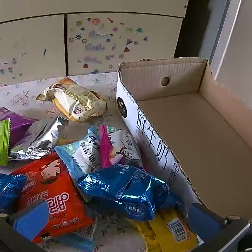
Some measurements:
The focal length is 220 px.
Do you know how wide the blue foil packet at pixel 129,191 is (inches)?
About 2.0in.
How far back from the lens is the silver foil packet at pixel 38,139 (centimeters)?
The camera is 27.0cm from the silver foil packet at pixel 38,139.
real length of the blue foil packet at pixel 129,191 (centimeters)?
9.1cm.
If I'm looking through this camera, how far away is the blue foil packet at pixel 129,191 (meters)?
The depth is 0.205m.
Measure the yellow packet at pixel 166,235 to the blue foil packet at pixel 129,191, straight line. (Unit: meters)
roughly 0.067m
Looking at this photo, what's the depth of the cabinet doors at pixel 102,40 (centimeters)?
42.7cm from the camera.
